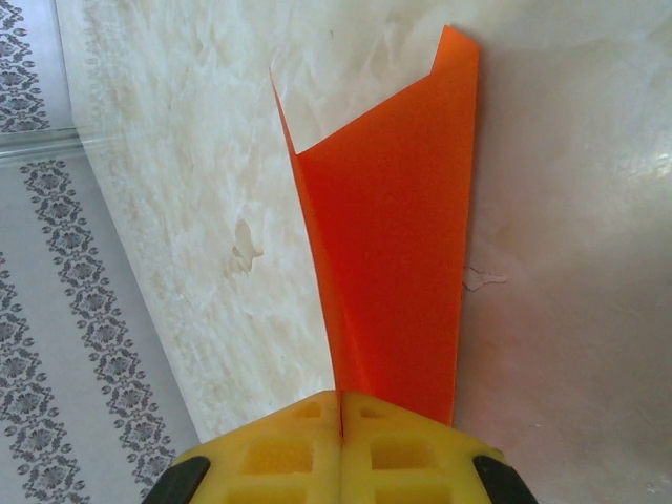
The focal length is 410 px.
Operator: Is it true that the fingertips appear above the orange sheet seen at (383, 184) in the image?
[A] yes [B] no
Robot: B
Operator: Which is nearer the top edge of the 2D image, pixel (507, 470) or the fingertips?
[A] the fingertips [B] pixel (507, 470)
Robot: A
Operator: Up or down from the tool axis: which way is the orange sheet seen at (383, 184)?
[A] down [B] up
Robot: B
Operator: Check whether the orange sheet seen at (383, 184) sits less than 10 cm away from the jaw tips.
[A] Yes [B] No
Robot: A
